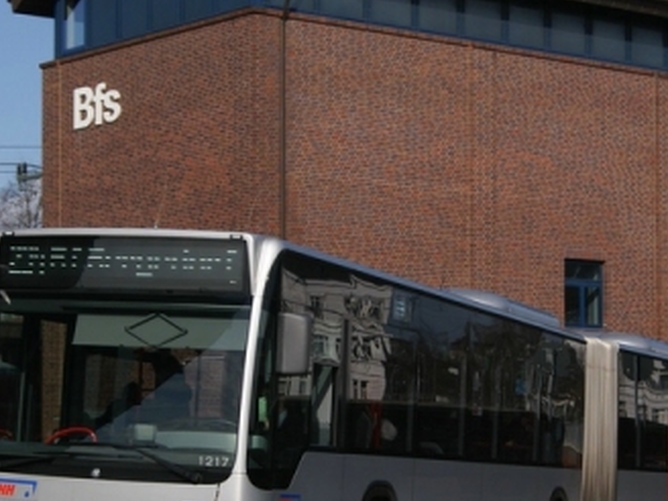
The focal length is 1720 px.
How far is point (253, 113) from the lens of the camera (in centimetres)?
3606

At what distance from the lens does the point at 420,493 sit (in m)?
15.8

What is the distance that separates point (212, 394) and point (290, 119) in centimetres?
2407

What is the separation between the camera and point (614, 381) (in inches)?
886

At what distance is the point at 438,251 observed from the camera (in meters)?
38.6

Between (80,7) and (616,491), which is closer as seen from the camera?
(616,491)

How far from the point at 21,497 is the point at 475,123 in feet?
90.4

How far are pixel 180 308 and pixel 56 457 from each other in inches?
56.0

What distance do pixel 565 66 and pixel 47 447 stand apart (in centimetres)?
2985

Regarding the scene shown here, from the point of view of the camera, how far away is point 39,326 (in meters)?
13.0

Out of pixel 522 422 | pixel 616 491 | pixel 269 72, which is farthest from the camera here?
pixel 269 72

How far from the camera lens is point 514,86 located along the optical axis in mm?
39947

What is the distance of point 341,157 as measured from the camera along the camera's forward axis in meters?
36.9

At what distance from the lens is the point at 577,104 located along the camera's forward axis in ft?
135

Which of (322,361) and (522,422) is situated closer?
(322,361)

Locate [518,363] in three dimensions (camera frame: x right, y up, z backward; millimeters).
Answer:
(2014, -1235, -18719)

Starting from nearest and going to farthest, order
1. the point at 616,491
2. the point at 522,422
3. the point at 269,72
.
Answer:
1. the point at 522,422
2. the point at 616,491
3. the point at 269,72

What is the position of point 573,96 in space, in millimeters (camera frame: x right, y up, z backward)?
(5727, 3678, -41159)

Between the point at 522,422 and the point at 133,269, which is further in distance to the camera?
the point at 522,422

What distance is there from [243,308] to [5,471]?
7.08 feet

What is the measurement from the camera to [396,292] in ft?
50.9

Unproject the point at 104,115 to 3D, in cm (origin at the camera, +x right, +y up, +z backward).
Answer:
(-535, 316, -4014)

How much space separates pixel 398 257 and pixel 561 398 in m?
17.8
